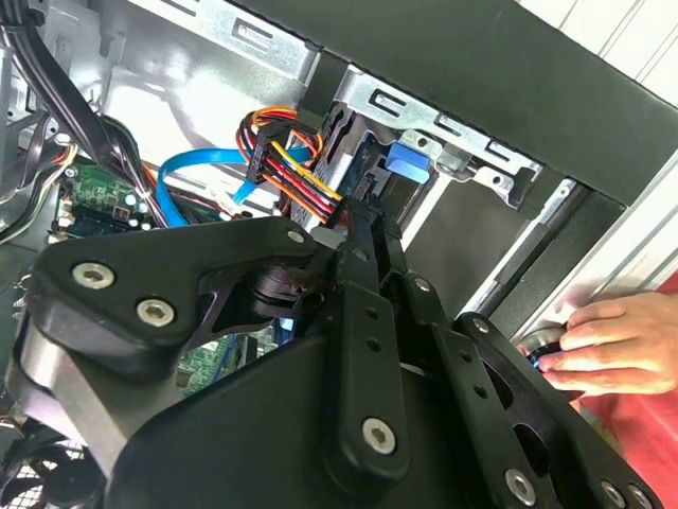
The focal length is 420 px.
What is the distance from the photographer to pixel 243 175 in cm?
32.5

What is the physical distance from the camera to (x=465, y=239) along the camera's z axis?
244 mm

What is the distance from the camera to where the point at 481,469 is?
65 mm

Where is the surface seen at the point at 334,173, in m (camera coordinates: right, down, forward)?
(-0.001, -0.033, 0.175)

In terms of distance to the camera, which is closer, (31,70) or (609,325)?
(31,70)

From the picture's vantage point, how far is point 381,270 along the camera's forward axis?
0.135 m

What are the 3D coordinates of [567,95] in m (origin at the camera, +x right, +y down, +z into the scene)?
(0.076, -0.052, 0.138)

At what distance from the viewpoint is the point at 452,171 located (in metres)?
0.167

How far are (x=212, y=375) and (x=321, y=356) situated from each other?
0.365 metres

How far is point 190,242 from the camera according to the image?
8.8 cm

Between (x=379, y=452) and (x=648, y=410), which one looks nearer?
(x=379, y=452)

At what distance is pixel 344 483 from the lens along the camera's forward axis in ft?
0.197

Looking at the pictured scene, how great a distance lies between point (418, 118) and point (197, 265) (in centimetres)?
9.4

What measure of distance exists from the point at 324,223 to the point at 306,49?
0.062m

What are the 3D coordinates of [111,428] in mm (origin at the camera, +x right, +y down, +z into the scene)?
(-33, 26, 62)

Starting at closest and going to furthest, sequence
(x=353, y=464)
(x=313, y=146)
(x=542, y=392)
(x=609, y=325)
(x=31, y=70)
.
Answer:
(x=353, y=464) → (x=542, y=392) → (x=31, y=70) → (x=313, y=146) → (x=609, y=325)

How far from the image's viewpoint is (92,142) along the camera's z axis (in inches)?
7.42

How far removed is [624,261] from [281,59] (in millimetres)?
408

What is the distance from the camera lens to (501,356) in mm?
107

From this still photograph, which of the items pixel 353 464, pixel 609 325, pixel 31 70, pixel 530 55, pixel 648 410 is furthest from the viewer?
pixel 648 410

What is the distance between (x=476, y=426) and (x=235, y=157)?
0.159 meters

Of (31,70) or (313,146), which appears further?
(313,146)
